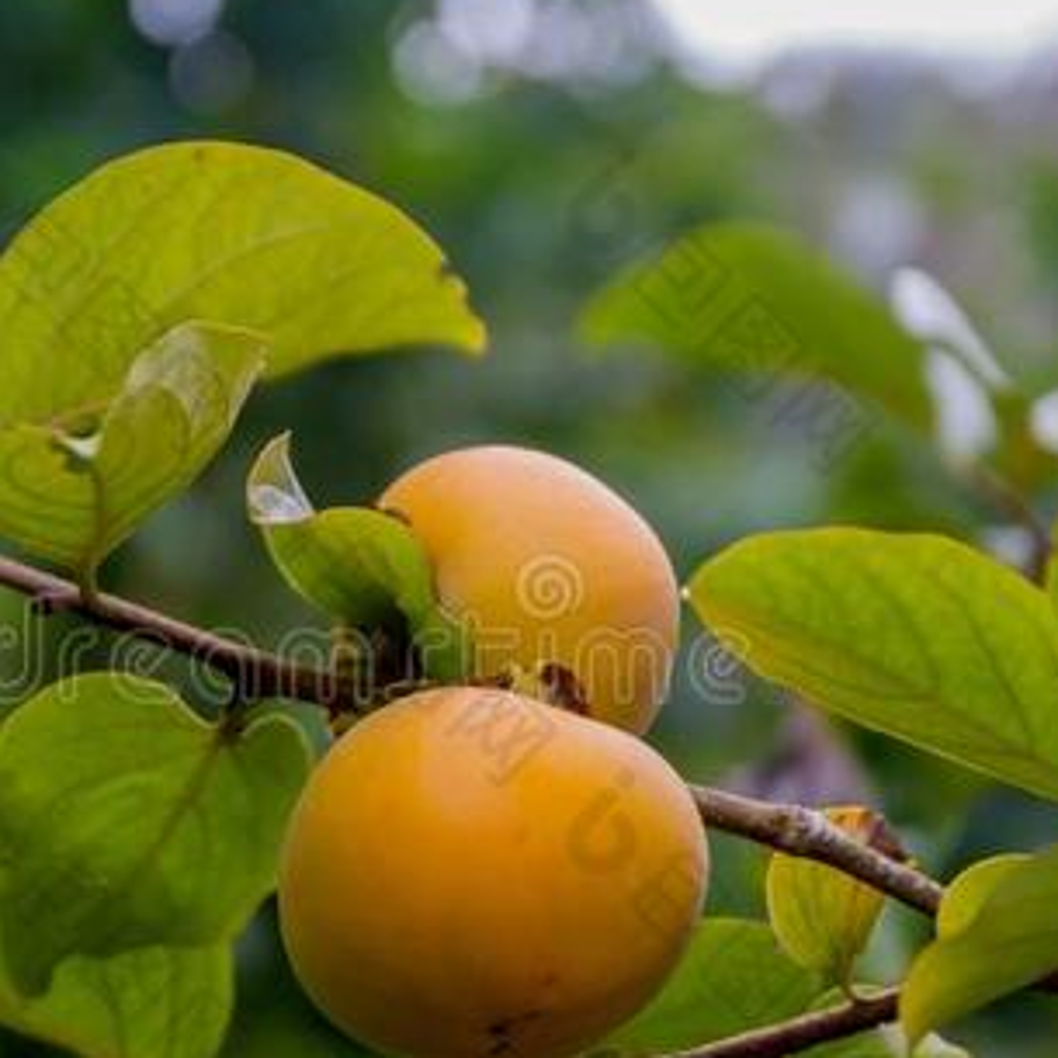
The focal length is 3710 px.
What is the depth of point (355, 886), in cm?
50.4
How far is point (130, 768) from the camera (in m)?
0.566
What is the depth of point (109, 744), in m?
0.560
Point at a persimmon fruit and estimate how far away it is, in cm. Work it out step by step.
Location: (487, 879)
Opposite edges: (279, 896), (705, 858)
Apparent size = sqrt((705 - 279)**2 + (896 - 858)**2) = 428 px
Physical size ~ 5.8 cm
Depth = focal length * physical size / apparent size = 3710 * 5.8 / 428 = 50.3 cm
